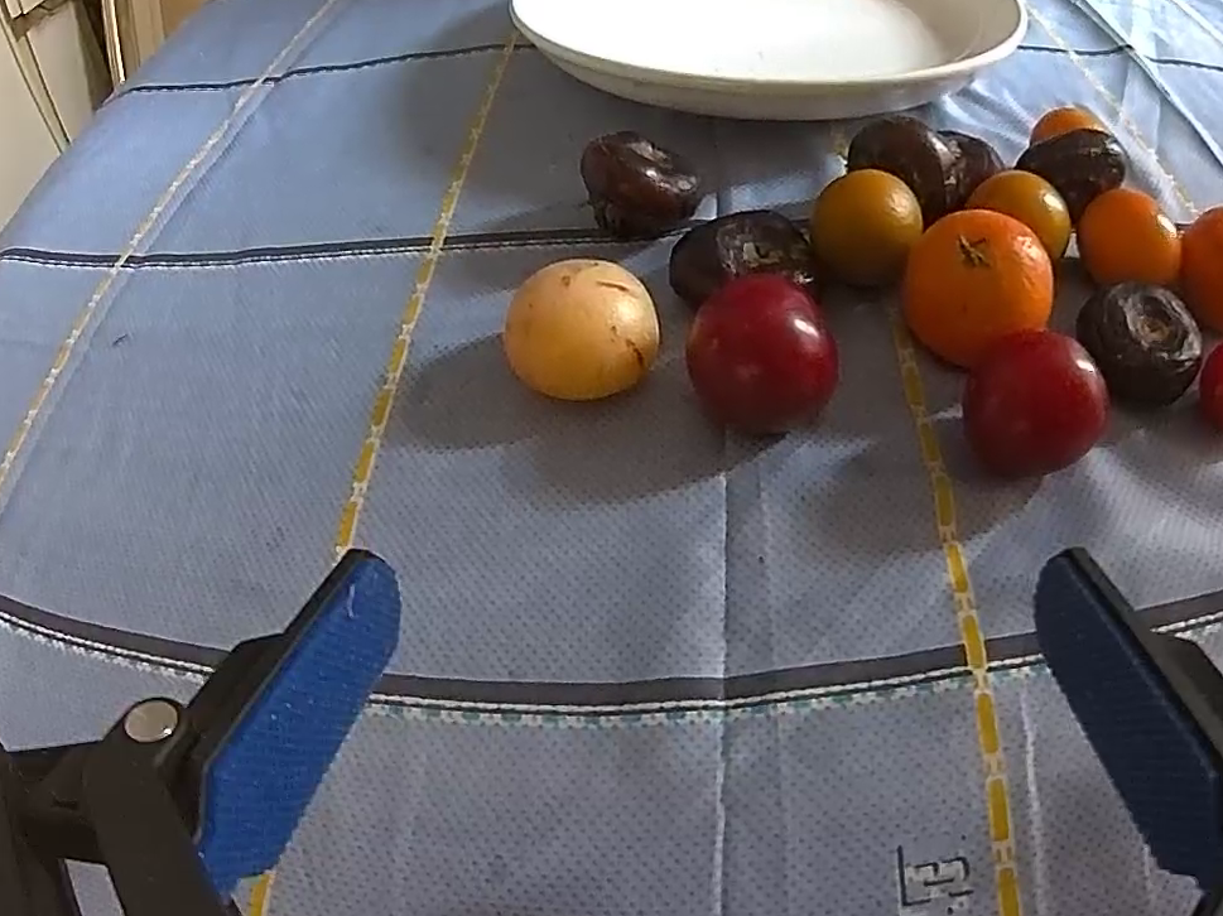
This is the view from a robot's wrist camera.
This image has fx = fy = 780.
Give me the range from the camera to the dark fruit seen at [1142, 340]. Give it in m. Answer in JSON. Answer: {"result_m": 0.209}
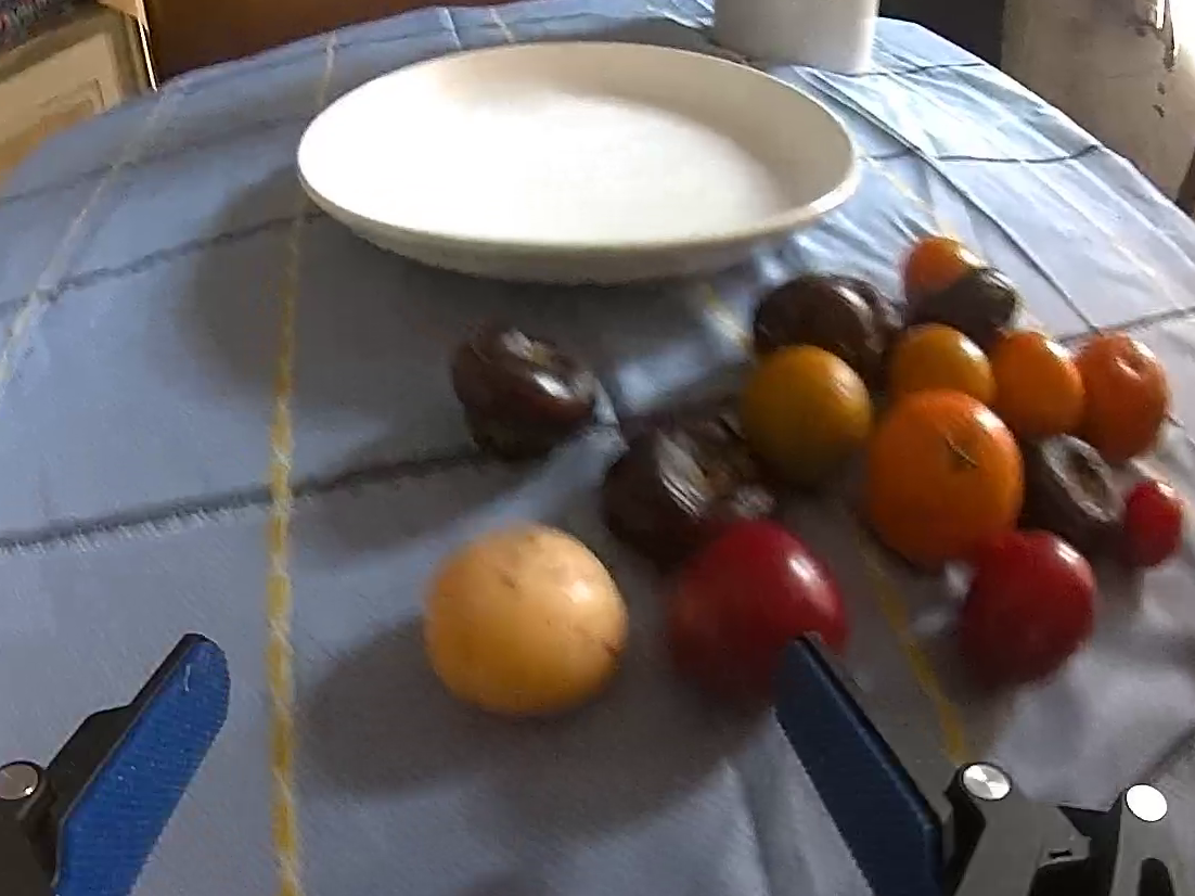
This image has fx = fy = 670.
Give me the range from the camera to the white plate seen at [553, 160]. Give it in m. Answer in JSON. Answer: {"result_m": 0.305}
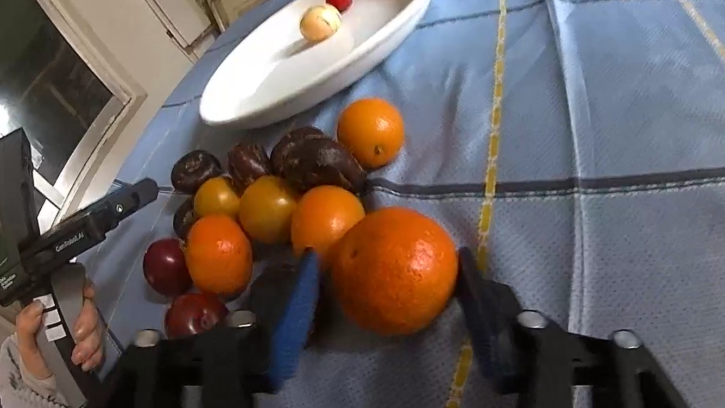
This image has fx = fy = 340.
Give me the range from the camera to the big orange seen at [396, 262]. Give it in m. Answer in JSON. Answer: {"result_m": 0.100}
